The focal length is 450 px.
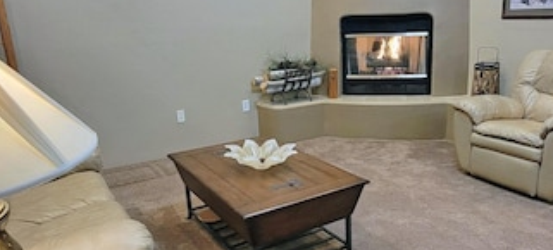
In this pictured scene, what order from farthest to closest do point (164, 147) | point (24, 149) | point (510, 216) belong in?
point (164, 147) > point (510, 216) > point (24, 149)

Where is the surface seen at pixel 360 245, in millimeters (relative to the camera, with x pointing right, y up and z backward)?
(481, -677, -2464)

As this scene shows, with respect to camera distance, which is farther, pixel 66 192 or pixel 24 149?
pixel 66 192

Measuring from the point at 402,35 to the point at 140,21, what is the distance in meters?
2.55

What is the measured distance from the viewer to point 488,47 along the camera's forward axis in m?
4.18

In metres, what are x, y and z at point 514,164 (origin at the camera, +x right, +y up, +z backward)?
(1.65, -0.27, -2.96)

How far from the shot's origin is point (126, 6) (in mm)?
3834

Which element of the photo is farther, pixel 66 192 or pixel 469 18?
pixel 469 18

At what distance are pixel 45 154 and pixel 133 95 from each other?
11.1ft

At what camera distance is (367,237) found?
2.55 meters

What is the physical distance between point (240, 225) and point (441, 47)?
323 cm

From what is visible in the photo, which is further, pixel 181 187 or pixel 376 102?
pixel 376 102

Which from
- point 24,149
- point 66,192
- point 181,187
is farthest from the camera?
point 181,187

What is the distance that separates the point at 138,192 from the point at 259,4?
2125 mm

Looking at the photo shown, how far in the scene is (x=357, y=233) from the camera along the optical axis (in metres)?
2.60

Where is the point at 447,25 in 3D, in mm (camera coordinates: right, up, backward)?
(1704, 990, -4331)

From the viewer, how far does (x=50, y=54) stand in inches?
143

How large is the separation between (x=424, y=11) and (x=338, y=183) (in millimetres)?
2861

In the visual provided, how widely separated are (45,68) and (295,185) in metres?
2.47

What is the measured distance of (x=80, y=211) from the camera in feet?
6.71

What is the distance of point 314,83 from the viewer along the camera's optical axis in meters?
4.57

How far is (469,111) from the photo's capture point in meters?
3.22

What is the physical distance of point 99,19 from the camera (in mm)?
3748
